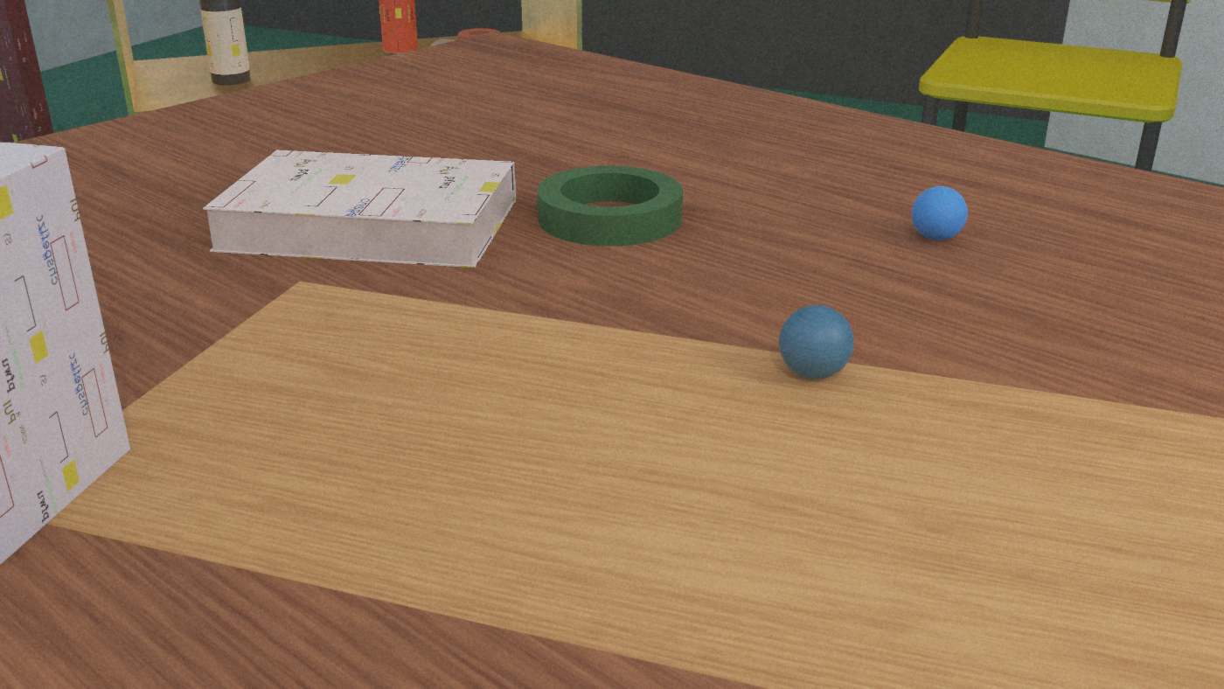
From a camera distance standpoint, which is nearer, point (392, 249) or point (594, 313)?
point (594, 313)

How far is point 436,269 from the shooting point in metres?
0.83

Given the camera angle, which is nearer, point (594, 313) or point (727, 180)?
point (594, 313)

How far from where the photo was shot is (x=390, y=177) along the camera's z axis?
2.954ft

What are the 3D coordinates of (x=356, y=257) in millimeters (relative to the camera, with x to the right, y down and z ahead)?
(-182, -62, 843)

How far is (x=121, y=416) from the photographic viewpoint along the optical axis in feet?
1.99

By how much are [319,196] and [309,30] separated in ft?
12.97

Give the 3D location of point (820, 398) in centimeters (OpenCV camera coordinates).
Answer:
(11.8, 3.0, 66.8)

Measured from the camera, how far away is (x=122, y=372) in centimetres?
69.3

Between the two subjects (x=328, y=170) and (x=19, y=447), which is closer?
(x=19, y=447)

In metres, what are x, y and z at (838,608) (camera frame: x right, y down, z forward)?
(0.097, 0.113, 0.508)

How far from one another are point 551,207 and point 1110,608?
0.50 m

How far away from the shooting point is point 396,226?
2.712 ft

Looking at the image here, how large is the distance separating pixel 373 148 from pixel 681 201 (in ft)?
1.08

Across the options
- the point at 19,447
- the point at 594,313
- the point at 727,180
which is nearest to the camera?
the point at 19,447

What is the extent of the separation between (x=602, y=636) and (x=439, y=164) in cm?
52.4

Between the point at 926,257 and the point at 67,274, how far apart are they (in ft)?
1.85

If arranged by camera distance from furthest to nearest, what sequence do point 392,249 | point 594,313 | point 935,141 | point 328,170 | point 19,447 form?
point 935,141
point 328,170
point 392,249
point 594,313
point 19,447

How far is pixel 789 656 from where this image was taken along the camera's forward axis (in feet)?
1.58

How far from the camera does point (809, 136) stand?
43.44 inches

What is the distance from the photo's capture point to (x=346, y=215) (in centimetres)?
82.8

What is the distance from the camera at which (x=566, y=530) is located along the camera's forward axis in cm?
55.7
